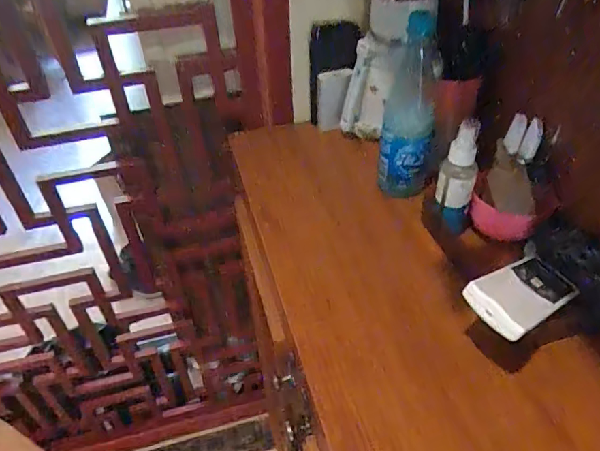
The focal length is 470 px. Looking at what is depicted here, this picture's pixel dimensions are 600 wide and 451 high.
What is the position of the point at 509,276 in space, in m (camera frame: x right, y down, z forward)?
(0.199, 0.048, 0.444)

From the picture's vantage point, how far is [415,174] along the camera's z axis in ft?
2.045

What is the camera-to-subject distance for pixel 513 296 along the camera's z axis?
425mm

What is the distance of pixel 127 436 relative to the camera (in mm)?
1311

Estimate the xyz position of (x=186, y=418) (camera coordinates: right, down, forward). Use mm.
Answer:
(-329, 562, 1364)

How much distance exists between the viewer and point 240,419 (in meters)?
1.384

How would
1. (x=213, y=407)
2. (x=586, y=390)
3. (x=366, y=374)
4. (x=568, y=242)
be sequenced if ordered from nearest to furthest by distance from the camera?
1. (x=586, y=390)
2. (x=568, y=242)
3. (x=366, y=374)
4. (x=213, y=407)

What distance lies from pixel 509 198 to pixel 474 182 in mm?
45

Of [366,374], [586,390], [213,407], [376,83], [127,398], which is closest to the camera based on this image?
[586,390]

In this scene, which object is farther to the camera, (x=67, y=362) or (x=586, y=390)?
(x=67, y=362)

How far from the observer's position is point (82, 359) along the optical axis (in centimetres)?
109.7

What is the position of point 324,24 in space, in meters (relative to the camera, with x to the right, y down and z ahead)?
(0.036, -0.293, 0.682)

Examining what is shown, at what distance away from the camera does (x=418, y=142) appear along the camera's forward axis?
1.968ft

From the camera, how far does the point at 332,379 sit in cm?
56.4

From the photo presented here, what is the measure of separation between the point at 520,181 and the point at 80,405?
119.4cm

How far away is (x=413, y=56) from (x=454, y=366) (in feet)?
1.198

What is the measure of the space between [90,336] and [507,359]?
35.81 inches

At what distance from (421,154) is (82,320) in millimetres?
815

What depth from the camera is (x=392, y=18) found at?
653 millimetres

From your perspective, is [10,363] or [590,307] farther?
[10,363]

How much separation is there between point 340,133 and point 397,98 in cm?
16.3

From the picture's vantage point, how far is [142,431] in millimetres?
1319

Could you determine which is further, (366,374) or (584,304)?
(366,374)
